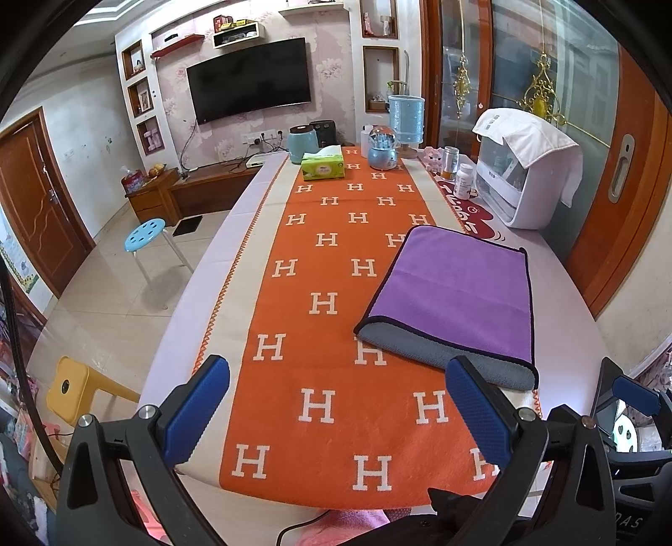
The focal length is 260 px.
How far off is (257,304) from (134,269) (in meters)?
2.106

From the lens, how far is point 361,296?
1.428ft

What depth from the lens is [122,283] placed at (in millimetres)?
1663

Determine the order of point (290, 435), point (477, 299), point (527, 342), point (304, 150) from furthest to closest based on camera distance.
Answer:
point (304, 150), point (477, 299), point (527, 342), point (290, 435)

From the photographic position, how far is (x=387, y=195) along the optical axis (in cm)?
67.7

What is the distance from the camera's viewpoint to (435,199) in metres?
0.661

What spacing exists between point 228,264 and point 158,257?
1.866 m

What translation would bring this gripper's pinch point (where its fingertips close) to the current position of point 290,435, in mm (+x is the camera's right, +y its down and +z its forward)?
(-55, 155, 151)

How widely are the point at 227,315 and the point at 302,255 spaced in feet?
0.632

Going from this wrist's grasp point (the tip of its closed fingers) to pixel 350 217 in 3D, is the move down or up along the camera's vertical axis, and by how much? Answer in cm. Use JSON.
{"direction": "up", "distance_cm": 19.5}

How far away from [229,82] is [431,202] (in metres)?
2.151

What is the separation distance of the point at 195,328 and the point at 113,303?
1.893m

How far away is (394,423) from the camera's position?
0.933ft

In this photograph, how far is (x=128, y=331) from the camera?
133.1cm

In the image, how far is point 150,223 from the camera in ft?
4.288

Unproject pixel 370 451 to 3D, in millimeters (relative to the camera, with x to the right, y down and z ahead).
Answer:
(43, 201, 263)

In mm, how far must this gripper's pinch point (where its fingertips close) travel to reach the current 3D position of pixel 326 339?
253

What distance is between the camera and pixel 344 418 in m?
0.296

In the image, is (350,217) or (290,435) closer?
(290,435)

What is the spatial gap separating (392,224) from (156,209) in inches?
96.82

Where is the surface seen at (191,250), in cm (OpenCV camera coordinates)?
(-115.2, -27.5, 184.6)

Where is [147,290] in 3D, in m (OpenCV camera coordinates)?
(-1.416, 0.044, 1.584)

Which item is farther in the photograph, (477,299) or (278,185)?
(278,185)

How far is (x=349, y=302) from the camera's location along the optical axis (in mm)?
427

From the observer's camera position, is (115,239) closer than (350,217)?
No

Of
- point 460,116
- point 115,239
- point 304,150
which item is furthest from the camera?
point 115,239

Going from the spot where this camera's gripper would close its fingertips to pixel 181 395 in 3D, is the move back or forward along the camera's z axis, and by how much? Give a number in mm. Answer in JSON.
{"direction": "back", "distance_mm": 55}
